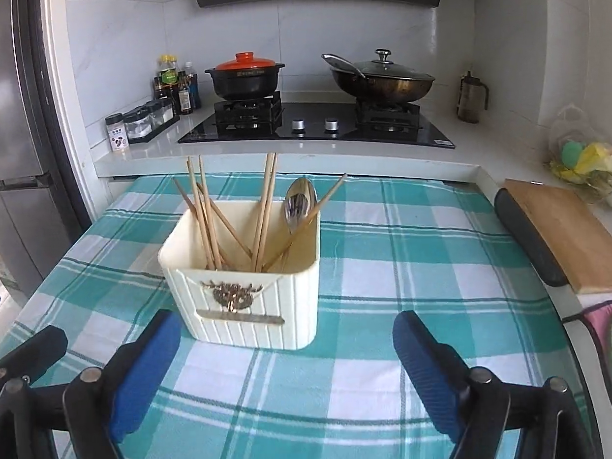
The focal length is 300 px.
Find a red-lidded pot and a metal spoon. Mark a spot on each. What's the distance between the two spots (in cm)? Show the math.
Red-lidded pot: at (248, 76), depth ≈ 79.6 cm
Metal spoon: at (300, 196), depth ≈ 33.8 cm
Difference in the image plane ≈ 42.1 cm
Depth difference = 79.6 - 33.8 = 45.8 cm
Straight-line distance = √(difference in the image plane² + depth difference²) = √(42.1² + 45.8²) = 62.2 cm
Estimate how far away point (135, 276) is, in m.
0.442
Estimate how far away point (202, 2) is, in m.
0.859
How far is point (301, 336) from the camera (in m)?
0.317
